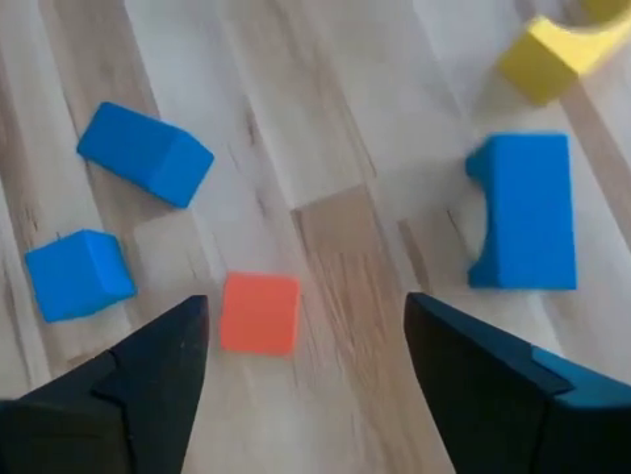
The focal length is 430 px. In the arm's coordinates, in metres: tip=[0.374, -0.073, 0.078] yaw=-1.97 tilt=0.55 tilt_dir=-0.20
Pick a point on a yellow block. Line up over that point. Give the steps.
Yellow block: at (556, 53)
Where the gripper would land: (316, 312)
Offset right in the image ≈ 0.097 m
Offset up in the image ≈ 0.101 m
Image right, in the arm's axes = (cos(yaw), sin(yaw)) = (cos(-1.97), sin(-1.97)) = (-0.389, -0.921)
Image up, in the arm's axes = (-sin(yaw), cos(yaw)) = (0.921, -0.389)
Move = offset right · image right + offset up · image up = 0.097 · (-0.389, -0.921) + 0.101 · (0.921, -0.389) = (0.055, -0.129) m
Goal = tip + move = (0.374, -0.073) + (0.055, -0.129) = (0.429, -0.202) m
Distance to move = √(0.055² + (-0.129)²) = 0.140 m
Lined up before the move (within 0.02 m)? 0.140 ≥ 0.02, so no
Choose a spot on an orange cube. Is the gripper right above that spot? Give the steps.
Orange cube: at (260, 296)
Where the gripper would land: (316, 312)
Offset right in the image ≈ -0.021 m
Offset up in the image ≈ 0.005 m
Image right, in the arm's axes = (cos(yaw), sin(yaw)) = (cos(-1.97), sin(-1.97)) = (-0.389, -0.921)
Image up, in the arm's axes = (-sin(yaw), cos(yaw)) = (0.921, -0.389)
Move = offset right · image right + offset up · image up = -0.021 · (-0.389, -0.921) + 0.005 · (0.921, -0.389) = (0.013, 0.017) m
Goal = tip + move = (0.374, -0.073) + (0.013, 0.017) = (0.387, -0.056) m
Distance to move = √(0.013² + 0.017²) = 0.021 m
Lined up (within 0.02 m)? 0.021 ≥ 0.02, so no
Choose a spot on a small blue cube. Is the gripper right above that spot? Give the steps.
Small blue cube: at (80, 277)
Where the gripper would land: (316, 312)
Offset right in the image ≈ -0.095 m
Offset up in the image ≈ 0.013 m
Image right, in the arm's axes = (cos(yaw), sin(yaw)) = (cos(-1.97), sin(-1.97)) = (-0.389, -0.921)
Image up, in the arm's axes = (-sin(yaw), cos(yaw)) = (0.921, -0.389)
Move = offset right · image right + offset up · image up = -0.095 · (-0.389, -0.921) + 0.013 · (0.921, -0.389) = (0.049, 0.082) m
Goal = tip + move = (0.374, -0.073) + (0.049, 0.082) = (0.423, 0.009) m
Distance to move = √(0.049² + 0.082²) = 0.096 m
Lined up (within 0.02 m)? 0.096 ≥ 0.02, so no
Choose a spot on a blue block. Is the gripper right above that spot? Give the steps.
Blue block: at (141, 149)
Where the gripper would land: (316, 312)
Offset right in the image ≈ -0.077 m
Offset up in the image ≈ 0.071 m
Image right, in the arm's axes = (cos(yaw), sin(yaw)) = (cos(-1.97), sin(-1.97)) = (-0.389, -0.921)
Image up, in the arm's axes = (-sin(yaw), cos(yaw)) = (0.921, -0.389)
Move = offset right · image right + offset up · image up = -0.077 · (-0.389, -0.921) + 0.071 · (0.921, -0.389) = (0.095, 0.043) m
Goal = tip + move = (0.374, -0.073) + (0.095, 0.043) = (0.469, -0.030) m
Distance to move = √(0.095² + 0.043²) = 0.104 m
Lined up (within 0.02 m)? 0.104 ≥ 0.02, so no
